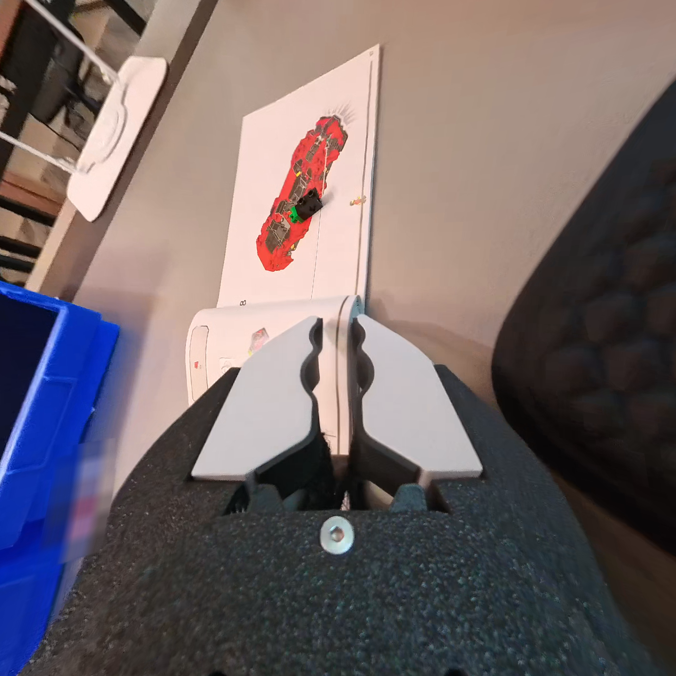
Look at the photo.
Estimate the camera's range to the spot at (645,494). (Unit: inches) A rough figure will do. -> Somewhere near 3 inches.
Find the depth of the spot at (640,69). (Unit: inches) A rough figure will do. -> Roughly 5 inches from the viewpoint.
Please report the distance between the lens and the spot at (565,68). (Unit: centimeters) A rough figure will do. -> Looks like 13 centimeters.
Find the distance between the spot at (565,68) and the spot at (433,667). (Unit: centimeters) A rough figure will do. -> roughly 21 centimeters
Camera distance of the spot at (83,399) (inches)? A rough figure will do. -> Maybe 11 inches.
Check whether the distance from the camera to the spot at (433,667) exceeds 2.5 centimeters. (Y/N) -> Y.
